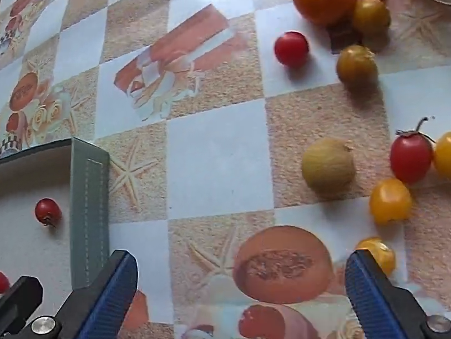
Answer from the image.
gripper aperture needed for the dull yellow fruit at column 327, row 162? Tell me briefly.
Just about 2.5 centimetres.

What's the as-the-crow-flies distance from the red cherry tomato at column 290, row 49 to the dull yellow fruit at column 327, row 162? Tell me briefly.
My estimate is 6.9 centimetres.

Wider than 0.9 centimetres? I mean the red cherry tomato at column 290, row 49.
Yep.

